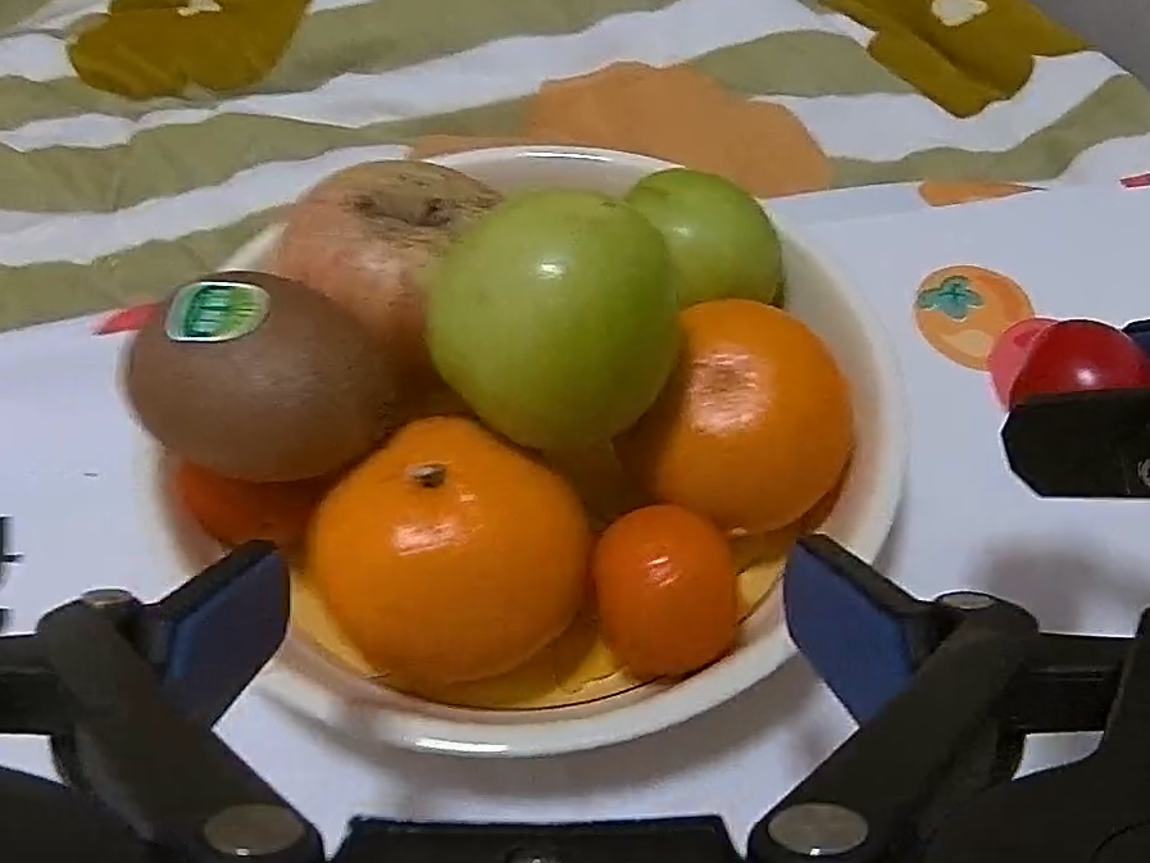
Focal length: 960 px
> If this picture were projected onto a screen, which side would the kiwi be on for the audience in front: right or left?
left
> If a pan meant to centre the kiwi went the right way but far too far, which edge of the view would the kiwi drift toward, left or right?
right
> If you spun the picture half a turn, which of the kiwi or the mandarin at (446,549) would sit lower in the frame?
the kiwi
> If the robot collected items in top-down order as shown in the photo, which of the mandarin at (446,549) or the kiwi would be collected earlier?
the kiwi
